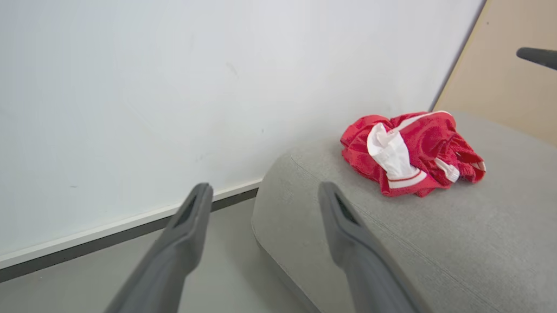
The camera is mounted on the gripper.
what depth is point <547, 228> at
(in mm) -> 436 mm
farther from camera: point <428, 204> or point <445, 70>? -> point <445, 70>
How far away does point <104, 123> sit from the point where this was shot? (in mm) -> 498 mm
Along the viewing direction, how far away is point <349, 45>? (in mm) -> 868 mm
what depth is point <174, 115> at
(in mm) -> 593 mm
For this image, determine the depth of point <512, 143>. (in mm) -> 741 mm
